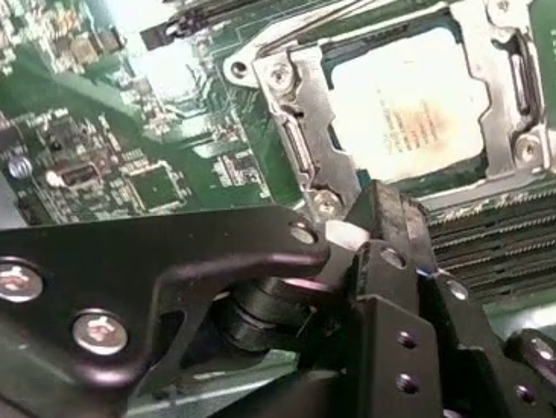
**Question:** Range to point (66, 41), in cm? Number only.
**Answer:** 20.4

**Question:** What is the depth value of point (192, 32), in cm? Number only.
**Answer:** 19.6

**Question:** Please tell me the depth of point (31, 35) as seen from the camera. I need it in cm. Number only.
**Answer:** 20.5

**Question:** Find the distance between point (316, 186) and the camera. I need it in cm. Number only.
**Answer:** 21.1

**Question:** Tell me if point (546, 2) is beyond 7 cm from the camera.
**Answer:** yes

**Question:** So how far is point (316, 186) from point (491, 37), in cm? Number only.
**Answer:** 7.5

